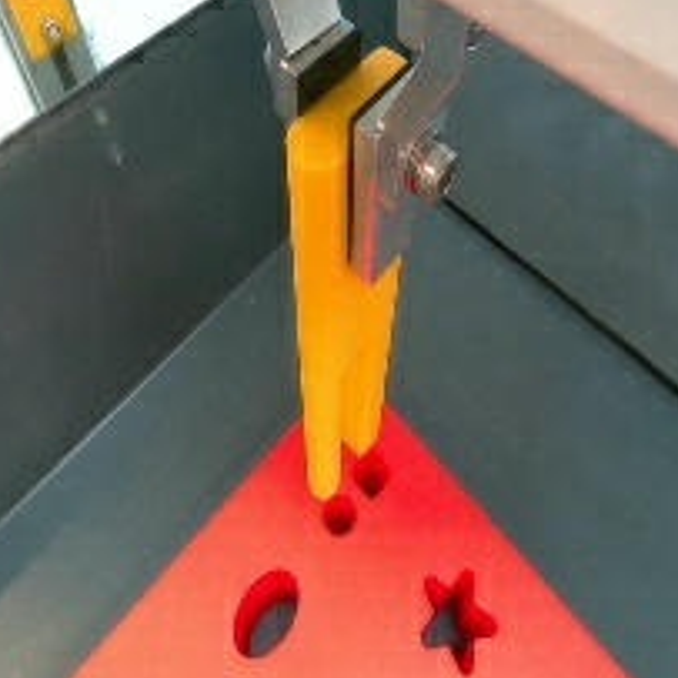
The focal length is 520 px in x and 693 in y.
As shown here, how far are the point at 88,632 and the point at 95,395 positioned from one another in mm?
113

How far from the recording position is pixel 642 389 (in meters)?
0.370

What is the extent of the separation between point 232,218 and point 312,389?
22.9 cm

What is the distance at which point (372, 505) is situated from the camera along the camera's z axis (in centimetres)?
28.3

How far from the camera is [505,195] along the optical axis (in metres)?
0.413

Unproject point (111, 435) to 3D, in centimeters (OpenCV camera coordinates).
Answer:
(-15.7, 5.0, 35.4)

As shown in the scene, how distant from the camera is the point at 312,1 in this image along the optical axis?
121 mm

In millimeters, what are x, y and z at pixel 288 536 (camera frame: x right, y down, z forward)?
(-27, 78, 276)

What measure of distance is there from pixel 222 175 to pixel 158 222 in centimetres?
5.2

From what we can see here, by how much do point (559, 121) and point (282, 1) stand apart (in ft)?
1.075

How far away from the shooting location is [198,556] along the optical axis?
0.888 feet

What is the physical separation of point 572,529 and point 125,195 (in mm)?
319

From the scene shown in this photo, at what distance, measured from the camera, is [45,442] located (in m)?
0.332

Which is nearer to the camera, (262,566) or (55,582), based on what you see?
(262,566)

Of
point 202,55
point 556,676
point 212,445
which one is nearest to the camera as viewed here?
point 556,676

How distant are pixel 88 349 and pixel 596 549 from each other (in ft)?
1.094

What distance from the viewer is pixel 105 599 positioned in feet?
1.009

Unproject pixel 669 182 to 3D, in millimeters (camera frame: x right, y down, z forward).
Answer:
(220, -79, 351)

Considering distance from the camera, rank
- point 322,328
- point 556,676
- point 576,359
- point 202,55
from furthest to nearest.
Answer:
point 576,359
point 202,55
point 556,676
point 322,328

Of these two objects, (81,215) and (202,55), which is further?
(202,55)

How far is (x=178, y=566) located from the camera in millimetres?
268

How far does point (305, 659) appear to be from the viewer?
25.0 centimetres
